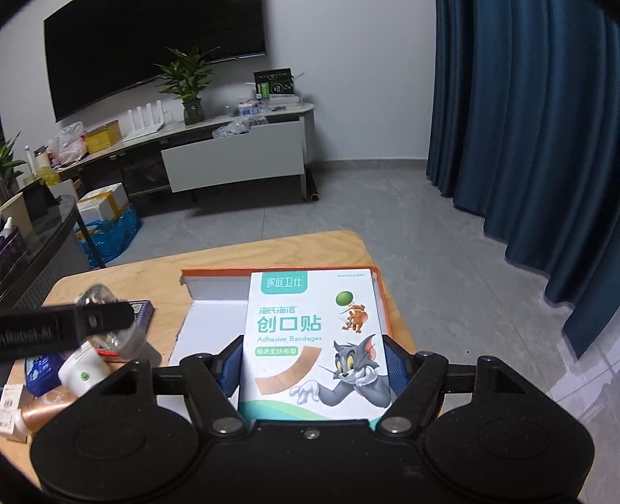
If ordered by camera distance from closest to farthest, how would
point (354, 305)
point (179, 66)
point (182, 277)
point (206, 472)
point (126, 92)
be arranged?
1. point (206, 472)
2. point (354, 305)
3. point (182, 277)
4. point (179, 66)
5. point (126, 92)

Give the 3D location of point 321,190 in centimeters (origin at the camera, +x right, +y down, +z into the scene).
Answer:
(4.3, -42.4, 146.1)

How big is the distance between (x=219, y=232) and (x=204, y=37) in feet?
3.347

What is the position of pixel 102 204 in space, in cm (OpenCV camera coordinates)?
(-93.2, -30.3, 100.9)

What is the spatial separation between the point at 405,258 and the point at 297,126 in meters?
0.662

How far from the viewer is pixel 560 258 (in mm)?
716

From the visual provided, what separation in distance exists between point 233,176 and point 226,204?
0.274m

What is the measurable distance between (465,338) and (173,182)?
4.143 ft

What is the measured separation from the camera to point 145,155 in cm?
116.5

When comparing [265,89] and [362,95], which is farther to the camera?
[362,95]

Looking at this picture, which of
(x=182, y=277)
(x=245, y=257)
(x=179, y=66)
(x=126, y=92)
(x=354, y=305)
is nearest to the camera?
(x=354, y=305)

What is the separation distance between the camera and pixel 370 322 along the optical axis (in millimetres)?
132

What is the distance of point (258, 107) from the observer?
1.150m

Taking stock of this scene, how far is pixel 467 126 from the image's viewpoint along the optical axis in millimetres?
1065

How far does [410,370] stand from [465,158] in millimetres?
1357

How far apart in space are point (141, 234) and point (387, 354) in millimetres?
1455

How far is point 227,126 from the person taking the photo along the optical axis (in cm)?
106.4

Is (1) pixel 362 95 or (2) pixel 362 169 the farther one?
(2) pixel 362 169

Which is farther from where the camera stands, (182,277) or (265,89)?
(265,89)

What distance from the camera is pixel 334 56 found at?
1.196 metres

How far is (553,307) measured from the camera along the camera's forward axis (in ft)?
2.463

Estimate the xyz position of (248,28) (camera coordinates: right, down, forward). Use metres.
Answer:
(-0.313, -1.196, 1.017)

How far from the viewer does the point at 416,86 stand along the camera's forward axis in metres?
1.296
